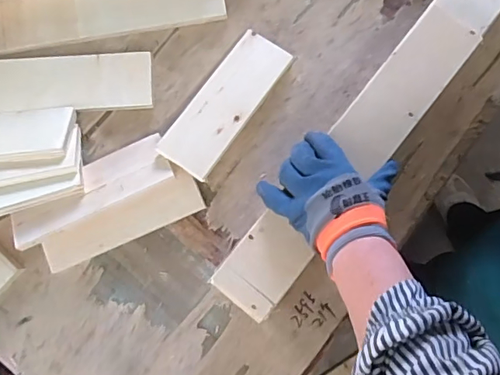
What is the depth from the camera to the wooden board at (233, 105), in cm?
60.1
